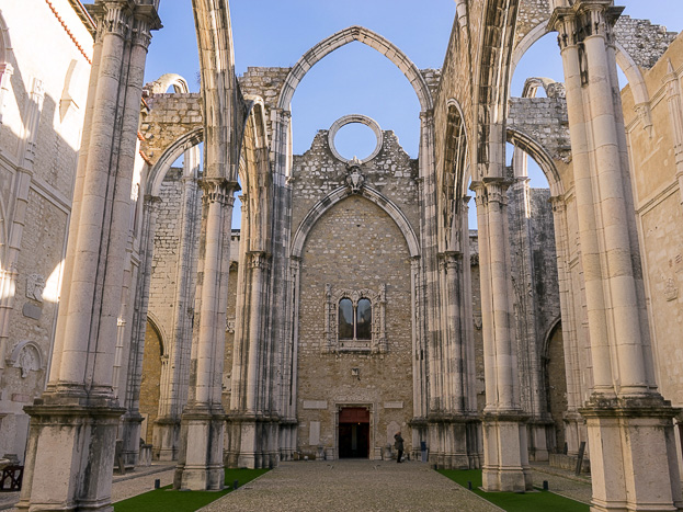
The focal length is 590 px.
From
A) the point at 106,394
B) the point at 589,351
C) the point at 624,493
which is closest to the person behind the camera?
the point at 624,493

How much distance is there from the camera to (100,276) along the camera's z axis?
6.83 metres

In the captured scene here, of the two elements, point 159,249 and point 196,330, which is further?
point 159,249

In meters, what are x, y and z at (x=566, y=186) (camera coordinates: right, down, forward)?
(6.63, -2.04, 17.31)

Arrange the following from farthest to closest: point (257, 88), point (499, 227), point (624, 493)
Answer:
point (257, 88)
point (499, 227)
point (624, 493)

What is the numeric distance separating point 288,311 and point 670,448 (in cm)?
1672

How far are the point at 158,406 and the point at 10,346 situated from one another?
11093 millimetres

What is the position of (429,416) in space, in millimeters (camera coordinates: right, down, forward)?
(2486, 4532, 16720)

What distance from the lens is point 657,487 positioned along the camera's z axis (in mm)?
5330

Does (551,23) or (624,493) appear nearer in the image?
(624,493)

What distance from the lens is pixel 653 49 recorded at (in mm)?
16871

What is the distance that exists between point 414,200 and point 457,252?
6.62 meters

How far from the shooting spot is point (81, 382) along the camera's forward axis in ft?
21.0

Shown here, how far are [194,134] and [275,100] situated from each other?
2.89m

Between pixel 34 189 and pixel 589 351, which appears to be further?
pixel 589 351

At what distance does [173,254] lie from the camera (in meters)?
22.9

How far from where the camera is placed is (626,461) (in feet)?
17.9

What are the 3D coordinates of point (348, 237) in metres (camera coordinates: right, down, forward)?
(0.26, -0.72, 22.77)

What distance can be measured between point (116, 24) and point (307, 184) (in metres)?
15.6

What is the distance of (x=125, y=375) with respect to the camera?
54.2 feet

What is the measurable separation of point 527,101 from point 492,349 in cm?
1053

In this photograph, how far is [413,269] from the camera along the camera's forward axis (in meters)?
22.3

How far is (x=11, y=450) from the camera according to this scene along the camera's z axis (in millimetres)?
11368
